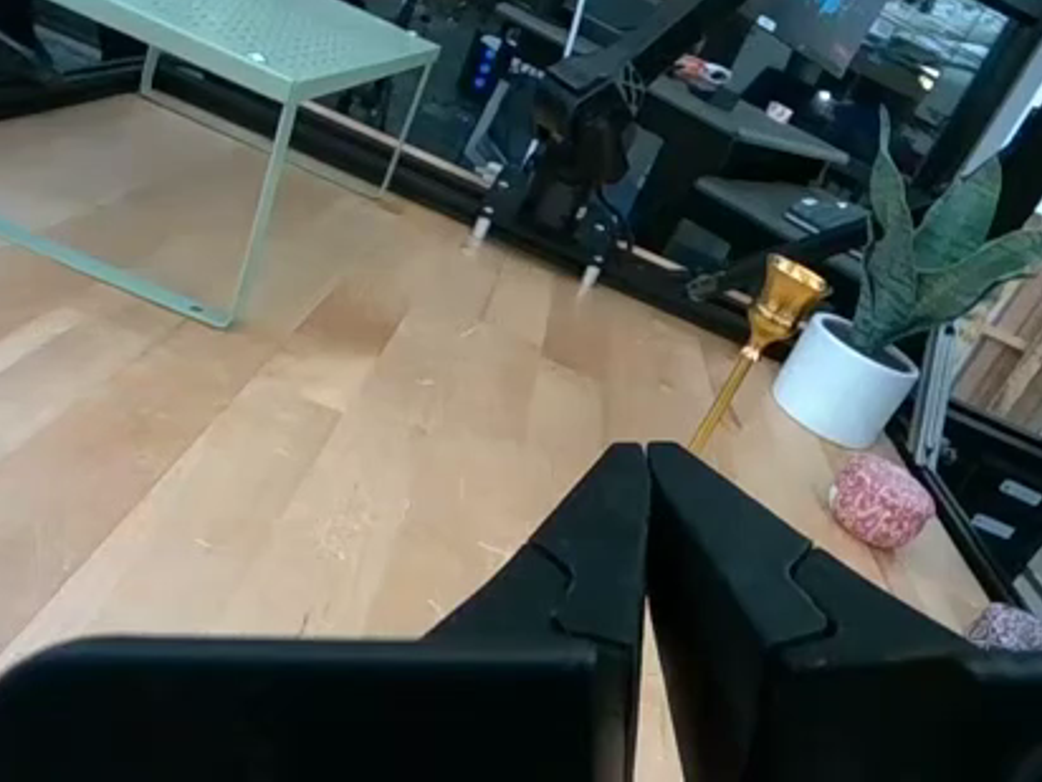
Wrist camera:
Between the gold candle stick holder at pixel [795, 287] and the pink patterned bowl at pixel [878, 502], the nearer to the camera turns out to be the gold candle stick holder.
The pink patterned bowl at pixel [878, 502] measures 6.0 centimetres across.
